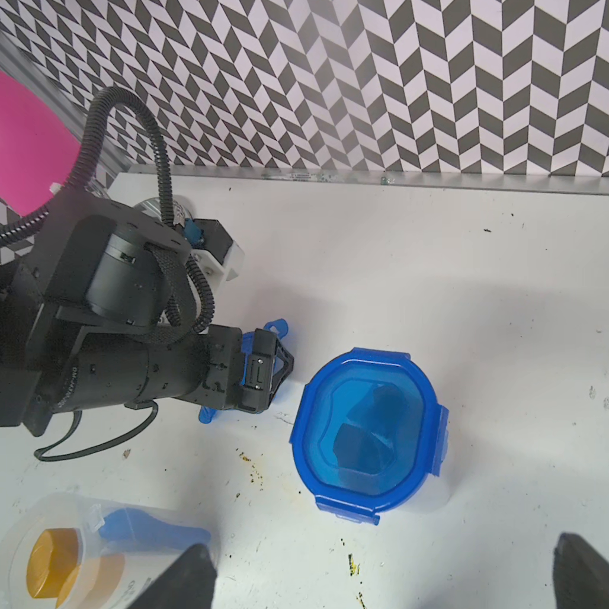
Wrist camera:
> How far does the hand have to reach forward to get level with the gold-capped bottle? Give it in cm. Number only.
11.8
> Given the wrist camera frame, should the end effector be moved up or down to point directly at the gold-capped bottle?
down
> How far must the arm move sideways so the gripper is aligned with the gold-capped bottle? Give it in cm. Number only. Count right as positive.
-21.9
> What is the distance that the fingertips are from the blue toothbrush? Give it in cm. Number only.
28.8
